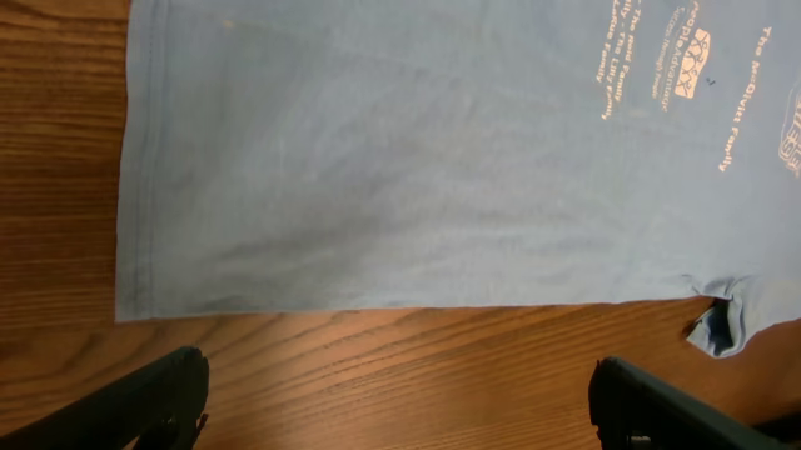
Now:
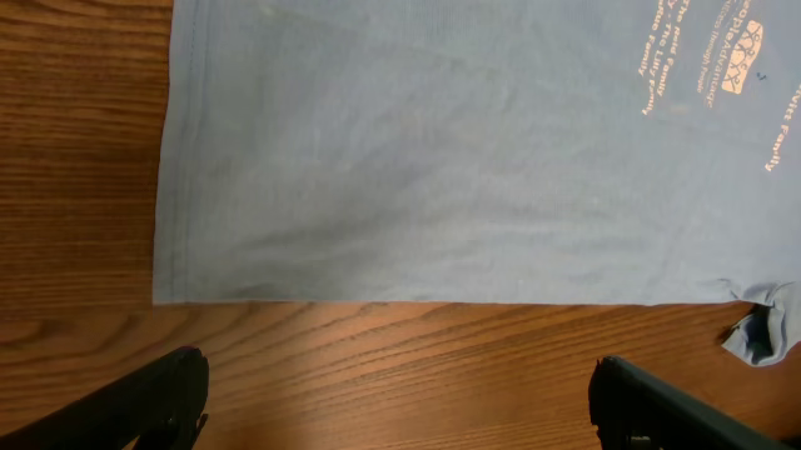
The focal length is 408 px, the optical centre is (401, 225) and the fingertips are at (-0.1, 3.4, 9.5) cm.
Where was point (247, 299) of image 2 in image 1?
[216, 312]
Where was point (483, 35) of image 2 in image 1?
[445, 45]
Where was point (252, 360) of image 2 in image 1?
[223, 374]
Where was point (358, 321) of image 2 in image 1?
[330, 330]
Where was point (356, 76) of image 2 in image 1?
[319, 87]
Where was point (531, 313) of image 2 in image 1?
[503, 315]
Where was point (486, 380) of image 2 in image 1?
[461, 383]
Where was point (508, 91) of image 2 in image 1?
[471, 99]
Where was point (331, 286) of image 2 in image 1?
[301, 296]
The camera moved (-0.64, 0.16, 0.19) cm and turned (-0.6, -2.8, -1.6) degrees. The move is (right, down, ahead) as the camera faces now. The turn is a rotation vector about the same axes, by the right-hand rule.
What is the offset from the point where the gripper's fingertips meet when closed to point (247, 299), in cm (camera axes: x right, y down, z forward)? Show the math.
Same point in image 1: (216, 312)
Lens distortion: small
Without the rotation = (216, 312) rotated by (0.6, 2.8, 1.6) degrees = (238, 301)
Parallax in x = 238 - 247 = -9 px, too small to triangulate
Depth by eye ≈ 22.8 cm
Right of the camera = (x - centre x) * depth / focal length = (247 - 401) * 22.8 / 408 = -8.6 cm
Down from the camera = (y - centre y) * depth / focal length = (299 - 225) * 22.8 / 408 = 4.1 cm
From the fingertips = (right, down, depth) - fingertips = (-8.6, 4.1, 22.8) - (-0.1, 3.4, 9.5) = (-8.5, 0.7, 13.3) cm
If I closed now, would that point be between the fingertips? no
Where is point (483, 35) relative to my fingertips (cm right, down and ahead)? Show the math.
Same point in image 1: (445, 45)
Lens distortion: small, but the parallax is too slight for a reliable depth
Depth by eye ≈ 21.1 cm
Right of the camera = (x - centre x) * depth / focal length = (483 - 401) * 21.1 / 408 = 4.2 cm
Down from the camera = (y - centre y) * depth / focal length = (35 - 225) * 21.1 / 408 = -9.8 cm
From the fingertips = (right, down, depth) - fingertips = (4.2, -9.8, 21.1) - (-0.1, 3.4, 9.5) = (4.3, -13.2, 11.6) cm
If I closed now, would that point be between the fingertips? no
